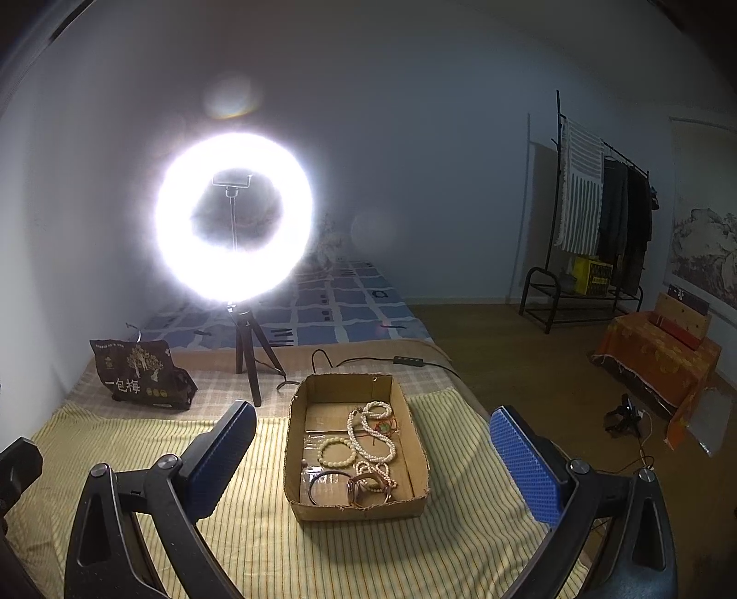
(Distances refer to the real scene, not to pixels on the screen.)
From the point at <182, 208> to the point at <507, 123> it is 2138 mm.
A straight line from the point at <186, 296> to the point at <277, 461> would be 1032 mm long.
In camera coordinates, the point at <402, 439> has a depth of 426 mm.
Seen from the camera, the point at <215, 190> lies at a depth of 381 mm.
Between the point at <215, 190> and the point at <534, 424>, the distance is 1182 mm.
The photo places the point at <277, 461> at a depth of 378 mm.
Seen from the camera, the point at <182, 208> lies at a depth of 368 mm.
